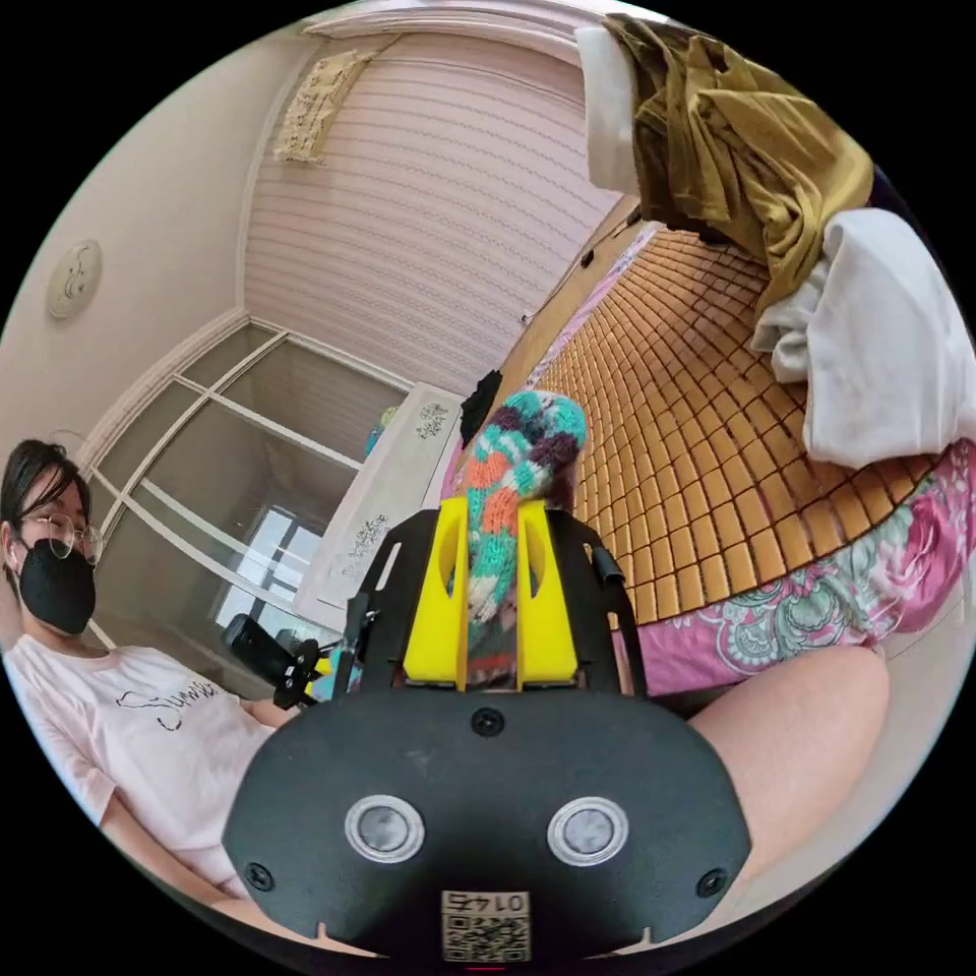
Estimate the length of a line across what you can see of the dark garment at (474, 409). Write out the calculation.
Actual span ≈ 47.7 cm
Endpoints: (460, 433), (499, 371)
Apparent span = sqrt((499 - 460)^2 + (433 - 371)^2) = 73 px
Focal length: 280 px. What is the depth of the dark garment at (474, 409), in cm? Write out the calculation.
Distance from the camera = focal length * actual span / apparent span = 280 * 47.7 / 73 = 183.0 cm
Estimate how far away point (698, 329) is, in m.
0.29
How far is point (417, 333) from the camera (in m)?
1.90
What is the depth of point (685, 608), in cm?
20.3
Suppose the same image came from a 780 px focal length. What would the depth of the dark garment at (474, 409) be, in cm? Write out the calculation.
Distance from the camera = focal length * actual span / apparent span = 780 * 47.7 / 73 = 509.7 cm
